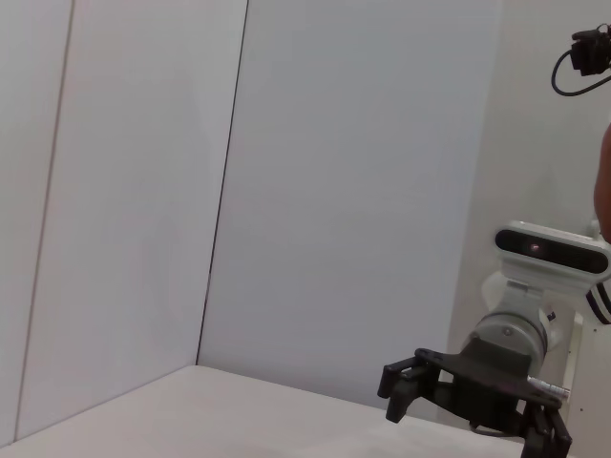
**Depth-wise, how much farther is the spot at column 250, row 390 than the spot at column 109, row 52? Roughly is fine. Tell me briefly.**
By about 213 mm.

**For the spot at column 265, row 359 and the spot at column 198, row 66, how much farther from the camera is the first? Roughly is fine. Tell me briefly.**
Roughly 133 mm.

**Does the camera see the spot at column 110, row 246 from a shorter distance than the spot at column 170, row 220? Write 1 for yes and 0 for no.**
1

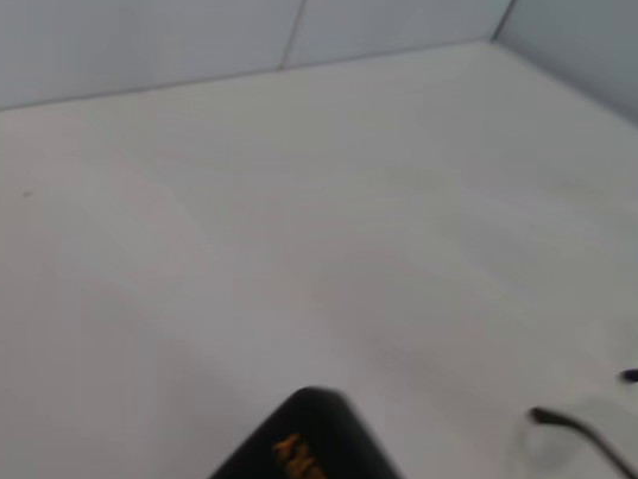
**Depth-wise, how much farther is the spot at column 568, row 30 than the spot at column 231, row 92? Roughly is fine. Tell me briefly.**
By about 308 mm.

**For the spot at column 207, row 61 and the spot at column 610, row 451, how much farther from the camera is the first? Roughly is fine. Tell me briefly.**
Roughly 126 mm.

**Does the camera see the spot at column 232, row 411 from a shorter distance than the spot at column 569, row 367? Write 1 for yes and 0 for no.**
1

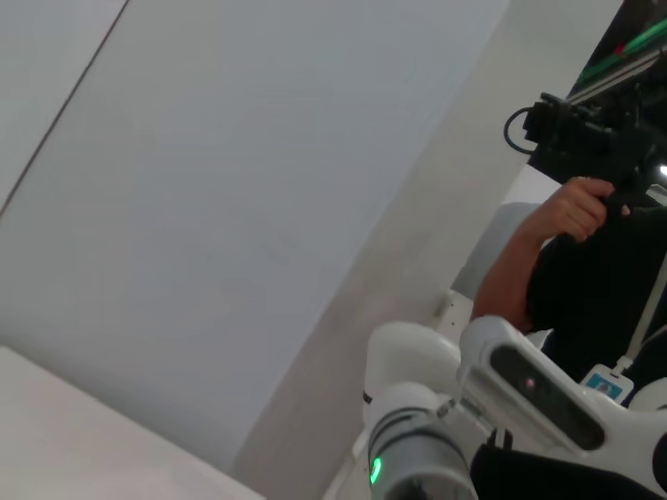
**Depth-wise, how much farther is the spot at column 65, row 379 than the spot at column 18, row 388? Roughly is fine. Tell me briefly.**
By about 100 mm.

